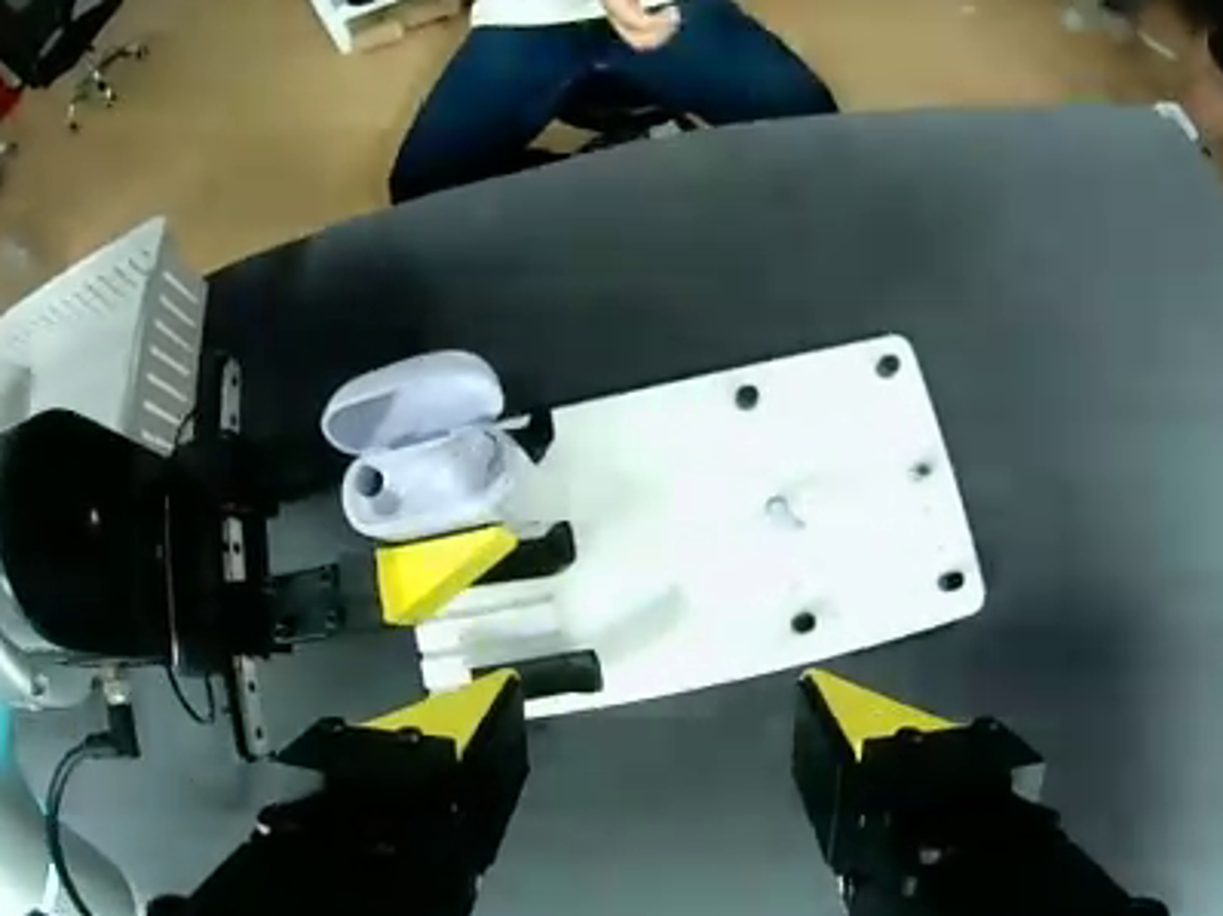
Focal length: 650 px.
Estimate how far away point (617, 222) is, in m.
0.39
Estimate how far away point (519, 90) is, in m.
0.80
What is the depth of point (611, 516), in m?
0.33
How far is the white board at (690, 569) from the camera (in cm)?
34.1
